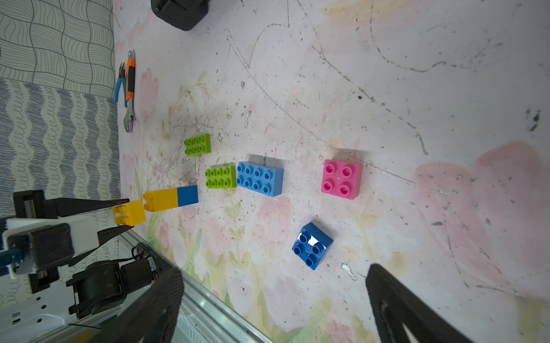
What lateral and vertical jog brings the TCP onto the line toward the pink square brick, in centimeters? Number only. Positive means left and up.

-6.3, 0.4

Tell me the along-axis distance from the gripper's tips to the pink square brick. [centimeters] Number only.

9.5

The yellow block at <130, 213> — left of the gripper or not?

yes

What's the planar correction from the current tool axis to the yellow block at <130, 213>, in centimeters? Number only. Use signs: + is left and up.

20.5, -9.0

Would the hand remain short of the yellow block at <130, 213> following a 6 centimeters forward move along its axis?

yes

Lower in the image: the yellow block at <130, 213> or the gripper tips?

the gripper tips

